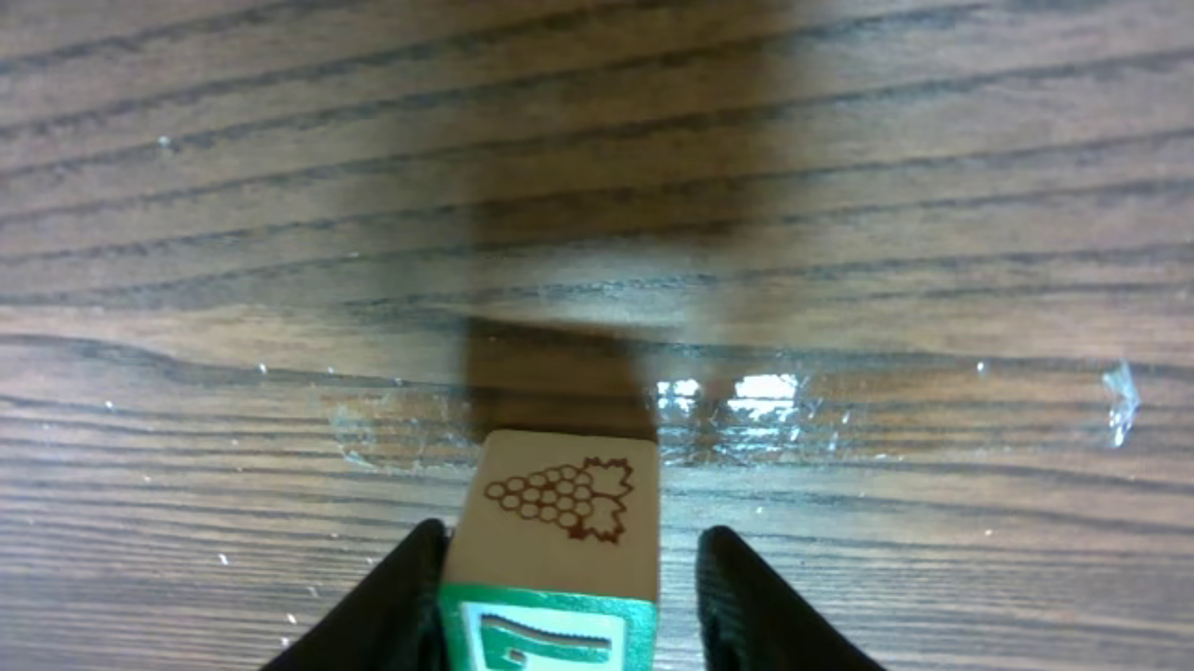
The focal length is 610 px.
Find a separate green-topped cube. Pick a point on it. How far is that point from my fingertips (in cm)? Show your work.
Where the fingertips would meet: at (590, 555), depth: about 9.5 cm
Separate green-topped cube: at (549, 593), depth: about 7.8 cm
Forward = object depth - fingertip depth = 7.8 - 9.5 = -1.7 cm
Right of the fingertips: about -0.5 cm
Down from the fingertips: about -0.1 cm
Distance = sqrt(forward^2 + right^2 + down^2) = sqrt((-1.7)^2 + (-0.5)^2 + (-0.1)^2) = 1.8 cm
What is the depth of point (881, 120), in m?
0.074
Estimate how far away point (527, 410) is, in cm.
10.3
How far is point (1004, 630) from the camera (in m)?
0.121
